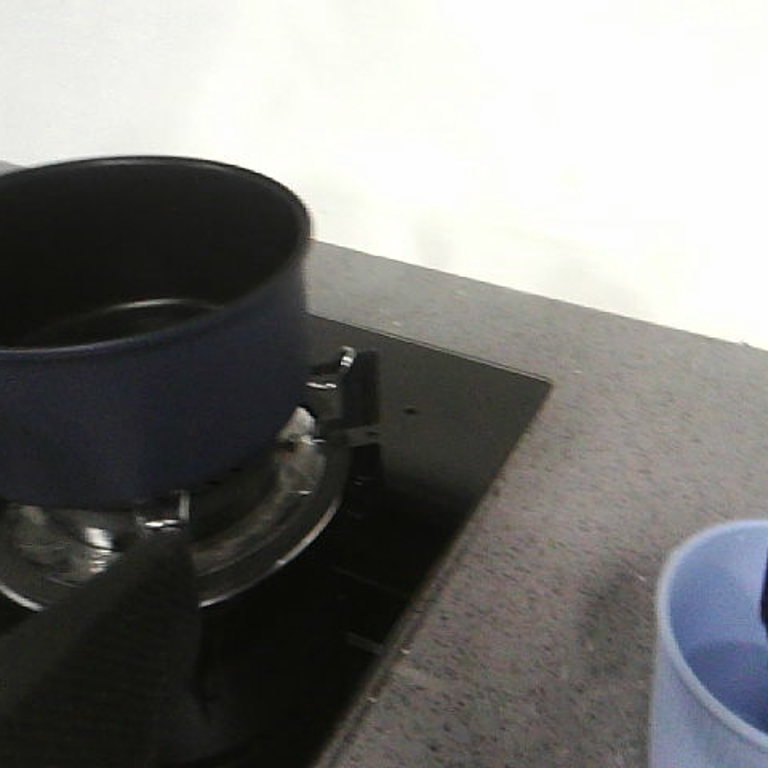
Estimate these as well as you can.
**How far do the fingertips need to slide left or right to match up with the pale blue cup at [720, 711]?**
Right 0.061 metres.

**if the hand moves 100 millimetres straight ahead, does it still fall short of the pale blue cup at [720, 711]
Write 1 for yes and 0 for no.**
0

